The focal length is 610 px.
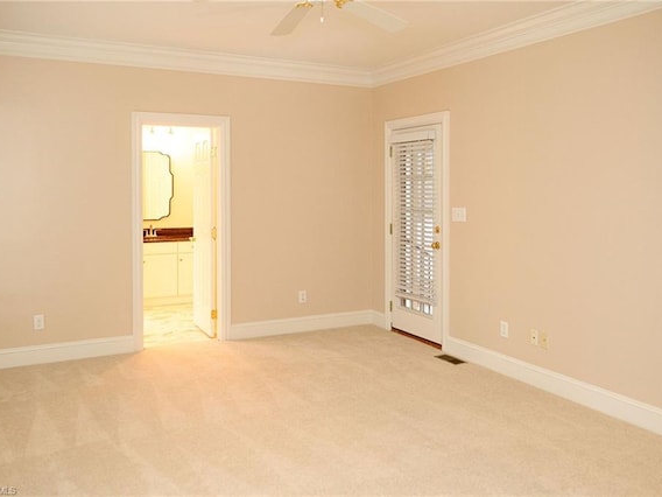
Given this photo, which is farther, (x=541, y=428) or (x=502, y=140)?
(x=502, y=140)

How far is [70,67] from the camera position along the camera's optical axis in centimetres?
497

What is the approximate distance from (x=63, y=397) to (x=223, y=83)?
9.89 ft

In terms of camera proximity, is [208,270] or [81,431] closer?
[81,431]

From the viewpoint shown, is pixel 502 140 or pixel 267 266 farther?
pixel 267 266

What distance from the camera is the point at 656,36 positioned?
3.49 metres

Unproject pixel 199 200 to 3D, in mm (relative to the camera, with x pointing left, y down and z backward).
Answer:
(1336, -493, -6206)

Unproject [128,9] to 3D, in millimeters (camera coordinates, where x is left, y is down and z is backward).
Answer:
(1357, -1600, -4093)

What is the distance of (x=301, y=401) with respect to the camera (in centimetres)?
410

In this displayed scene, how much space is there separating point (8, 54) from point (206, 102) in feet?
5.21

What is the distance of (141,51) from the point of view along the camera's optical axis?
5151mm

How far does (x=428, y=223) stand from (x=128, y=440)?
319 cm

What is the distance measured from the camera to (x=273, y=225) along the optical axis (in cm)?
592

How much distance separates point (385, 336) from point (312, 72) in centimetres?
267

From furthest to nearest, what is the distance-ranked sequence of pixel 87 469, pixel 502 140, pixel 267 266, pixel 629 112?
1. pixel 267 266
2. pixel 502 140
3. pixel 629 112
4. pixel 87 469

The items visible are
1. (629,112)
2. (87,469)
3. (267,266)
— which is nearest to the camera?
(87,469)

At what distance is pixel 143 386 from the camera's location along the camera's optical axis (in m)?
4.41

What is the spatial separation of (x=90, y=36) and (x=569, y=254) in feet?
13.0

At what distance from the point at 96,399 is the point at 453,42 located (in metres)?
3.80

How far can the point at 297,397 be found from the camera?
165 inches

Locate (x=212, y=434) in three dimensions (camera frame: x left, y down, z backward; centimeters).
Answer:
(69, 108, -354)

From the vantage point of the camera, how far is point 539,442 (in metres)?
3.42

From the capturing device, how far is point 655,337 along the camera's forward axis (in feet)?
11.7
